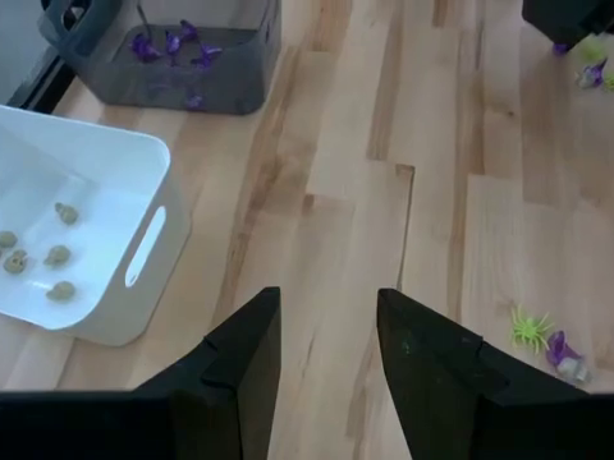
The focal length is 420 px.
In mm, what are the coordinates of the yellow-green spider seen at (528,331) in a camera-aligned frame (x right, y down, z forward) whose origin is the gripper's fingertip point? [152, 48, 173]
